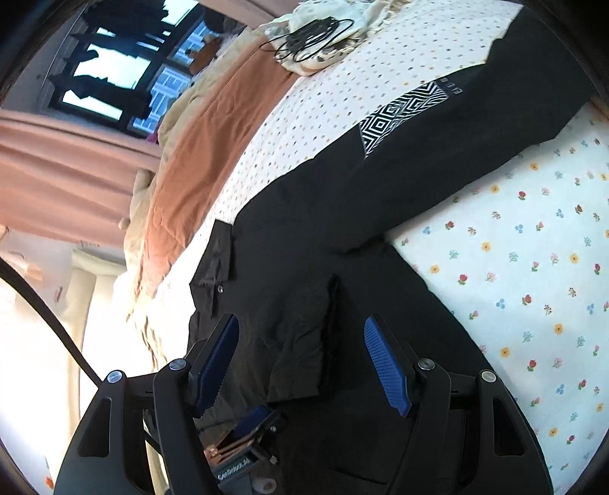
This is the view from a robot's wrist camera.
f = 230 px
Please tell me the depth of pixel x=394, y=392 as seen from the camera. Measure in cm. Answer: 7.1 cm
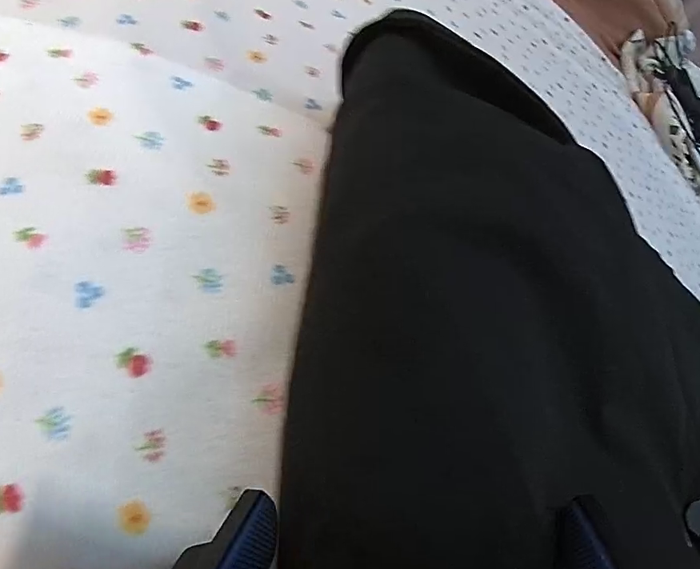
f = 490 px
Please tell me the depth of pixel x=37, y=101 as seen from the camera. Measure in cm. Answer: 12.8 cm
